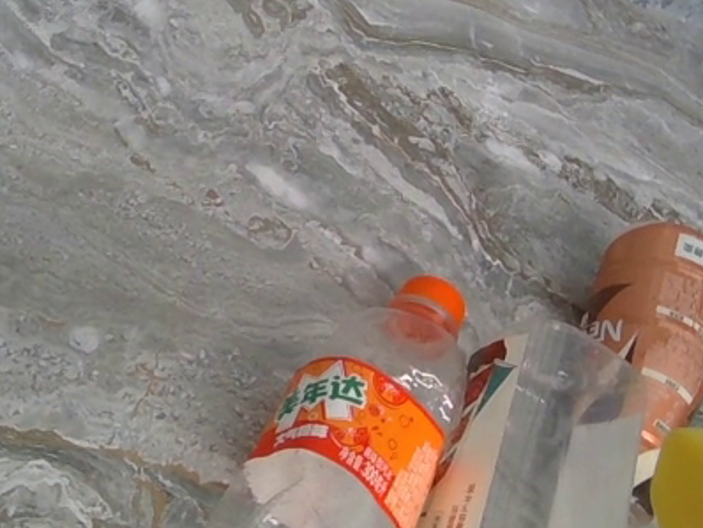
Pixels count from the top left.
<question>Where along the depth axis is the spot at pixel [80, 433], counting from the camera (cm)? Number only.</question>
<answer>23.6</answer>
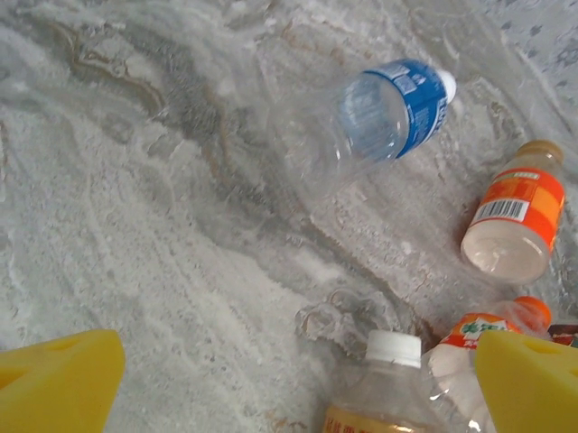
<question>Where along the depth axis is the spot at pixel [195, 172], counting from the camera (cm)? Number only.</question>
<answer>21.5</answer>
